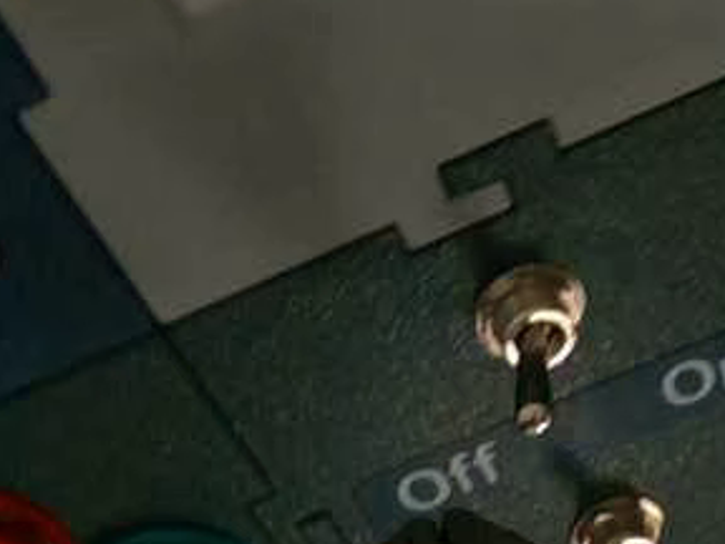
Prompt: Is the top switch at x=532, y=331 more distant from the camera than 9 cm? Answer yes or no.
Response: yes

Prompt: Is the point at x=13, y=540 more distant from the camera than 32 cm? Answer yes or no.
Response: no

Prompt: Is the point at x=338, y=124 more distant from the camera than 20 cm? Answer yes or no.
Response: no

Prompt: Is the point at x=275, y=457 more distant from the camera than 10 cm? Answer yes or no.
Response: yes

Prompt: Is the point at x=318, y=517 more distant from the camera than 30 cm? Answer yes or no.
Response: no

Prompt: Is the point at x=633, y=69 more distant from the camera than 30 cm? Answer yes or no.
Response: no

